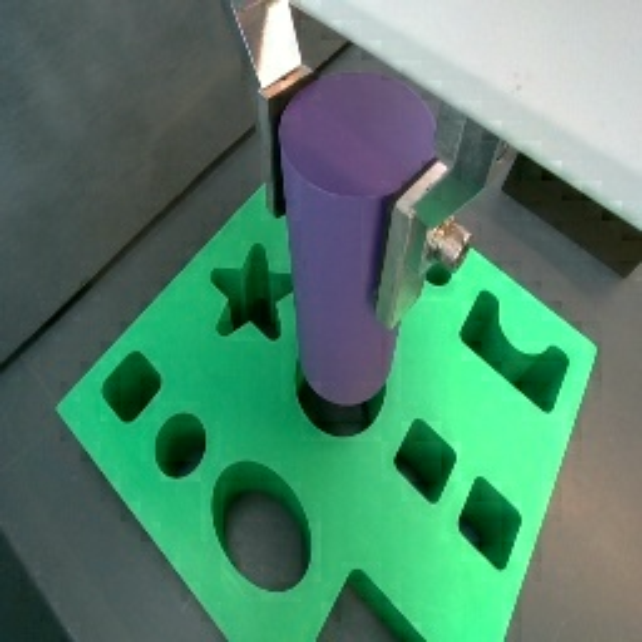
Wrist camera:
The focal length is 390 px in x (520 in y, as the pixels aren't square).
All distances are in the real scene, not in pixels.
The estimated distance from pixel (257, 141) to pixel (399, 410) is 24.8 cm.
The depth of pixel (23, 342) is 27.3 cm.
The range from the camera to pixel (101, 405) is 21.2 cm.
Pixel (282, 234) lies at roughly 26.6 cm from the camera.
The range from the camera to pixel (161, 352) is 22.7 cm.
